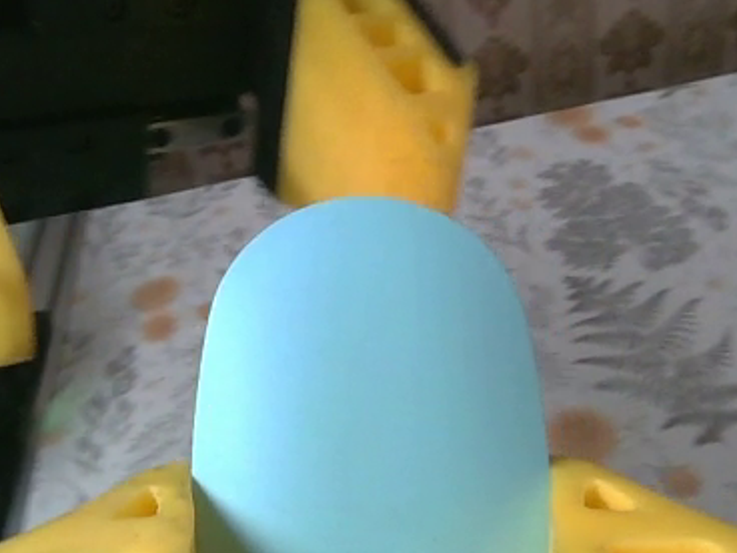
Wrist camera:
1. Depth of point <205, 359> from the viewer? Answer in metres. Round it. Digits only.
0.09
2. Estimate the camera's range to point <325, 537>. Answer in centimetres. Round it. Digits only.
8
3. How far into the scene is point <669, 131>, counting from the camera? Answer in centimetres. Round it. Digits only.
67
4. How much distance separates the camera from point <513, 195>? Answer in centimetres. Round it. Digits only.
64
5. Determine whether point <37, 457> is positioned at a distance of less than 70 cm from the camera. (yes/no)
yes
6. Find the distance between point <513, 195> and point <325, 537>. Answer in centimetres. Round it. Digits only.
58
